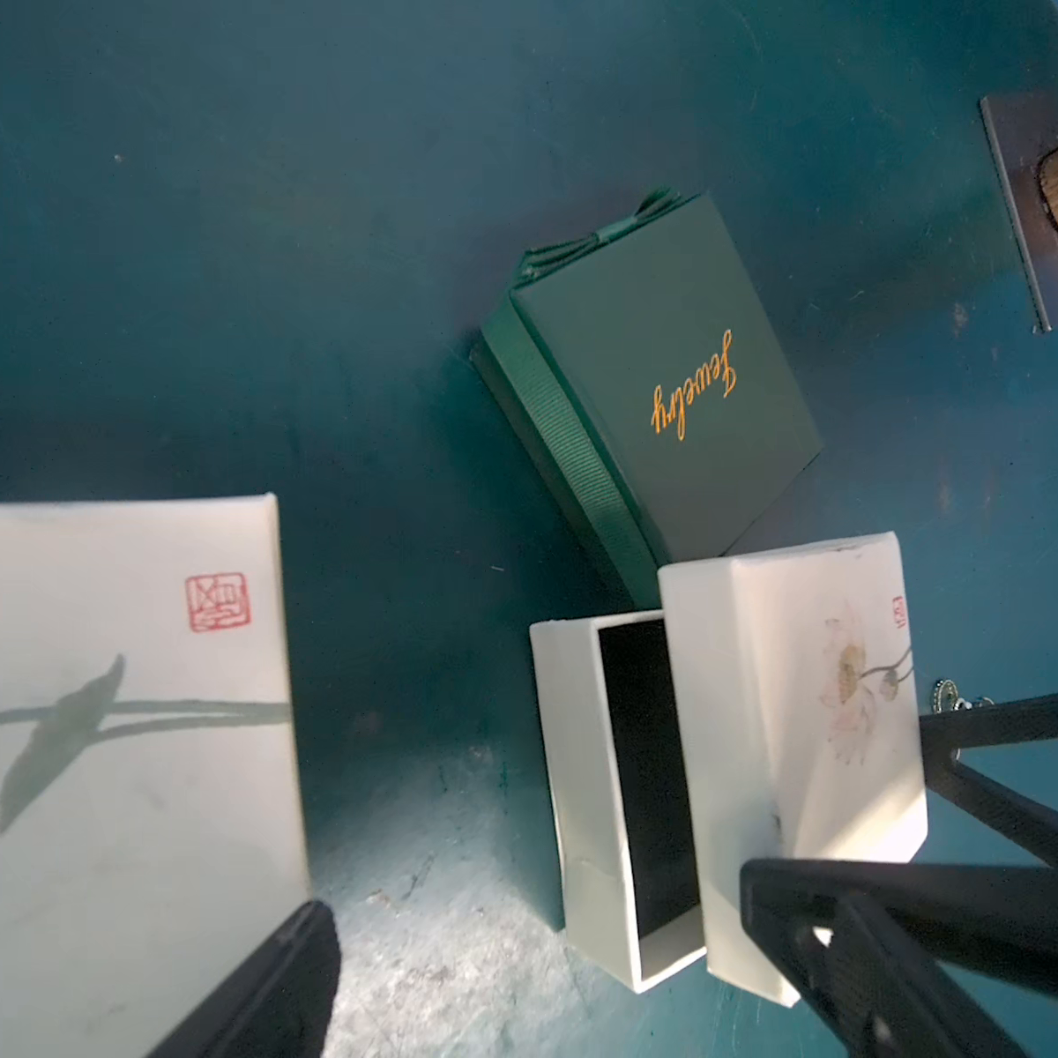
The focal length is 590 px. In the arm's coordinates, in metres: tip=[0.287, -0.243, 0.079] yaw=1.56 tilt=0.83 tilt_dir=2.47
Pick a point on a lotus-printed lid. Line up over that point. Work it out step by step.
Lotus-printed lid: at (793, 731)
Spot straight below the gripper: (441, 810)
Offset right in the image ≈ 0.053 m
Offset up in the image ≈ 0.021 m
Image right, in the arm's axes = (cos(yaw), sin(yaw)) = (cos(1.56), sin(1.56)) = (0.011, 1.000)
Image up, in the arm's axes = (-sin(yaw), cos(yaw)) = (-1.000, 0.011)
Move = offset right × image right + offset up × image up = 0.053 × (0.011, 1.000) + 0.021 × (-1.000, 0.011) = (-0.020, 0.053) m
Goal = tip + move = (0.287, -0.243) + (-0.020, 0.053) = (0.267, -0.190) m
Length of the move = √((-0.020)² + 0.053²) = 0.057 m
Lined up before moving (within 0.02 m)? 0.057 ≥ 0.02, so no
